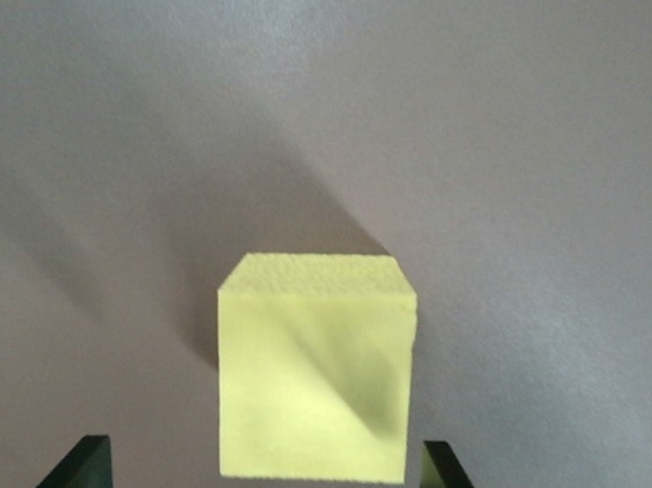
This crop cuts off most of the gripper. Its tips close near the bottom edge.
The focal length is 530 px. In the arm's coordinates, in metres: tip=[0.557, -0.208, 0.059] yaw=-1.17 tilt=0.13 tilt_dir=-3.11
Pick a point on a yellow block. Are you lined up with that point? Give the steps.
Yellow block: pixel (315, 327)
Going straight down, the gripper lands at: (269, 455)
Error right in the picture ≈ 0.016 m
Error up in the picture ≈ 0.044 m
Picture right, in the arm's axes = (cos(yaw), sin(yaw)) = (cos(-1.17), sin(-1.17)) = (0.390, -0.921)
Picture up, in the arm's axes = (-sin(yaw), cos(yaw)) = (0.921, 0.390)
Move = error right × picture right + error up × picture up = 0.016 × (0.390, -0.921) + 0.044 × (0.921, 0.390) = (0.047, 0.002) m
New position = tip + move = (0.557, -0.208) + (0.047, 0.002) = (0.604, -0.206) m
Length of the move = √(0.047² + 0.002²) = 0.047 m
Lined up (within 0.02 m)? 0.047 ≥ 0.02, so no
